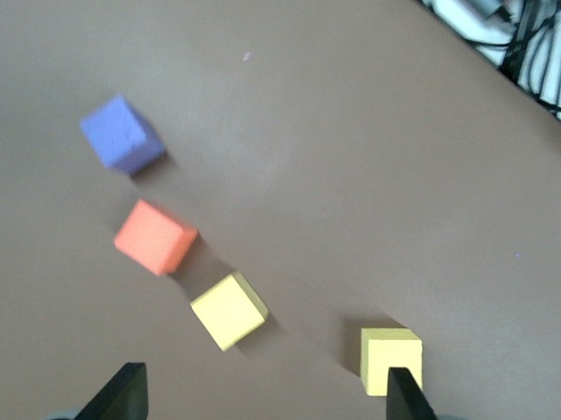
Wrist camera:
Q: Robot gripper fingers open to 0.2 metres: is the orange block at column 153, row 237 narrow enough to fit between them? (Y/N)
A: Y
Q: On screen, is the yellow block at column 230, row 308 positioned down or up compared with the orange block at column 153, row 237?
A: Down
